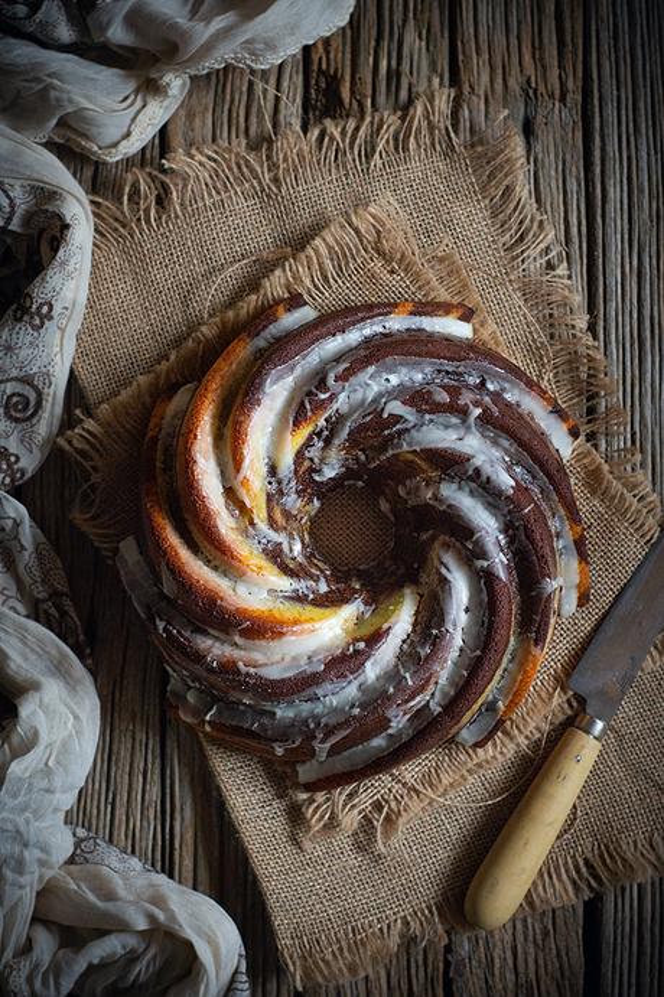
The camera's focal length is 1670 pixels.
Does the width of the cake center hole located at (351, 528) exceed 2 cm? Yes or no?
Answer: Yes
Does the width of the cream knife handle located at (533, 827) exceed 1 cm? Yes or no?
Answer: Yes
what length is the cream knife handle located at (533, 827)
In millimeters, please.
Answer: 119 mm
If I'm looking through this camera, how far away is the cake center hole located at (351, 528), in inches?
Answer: 34.0 in
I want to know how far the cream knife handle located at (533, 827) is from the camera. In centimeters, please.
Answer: 84.1 cm
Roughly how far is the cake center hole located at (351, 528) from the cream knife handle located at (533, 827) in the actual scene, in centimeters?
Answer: 17.7 cm
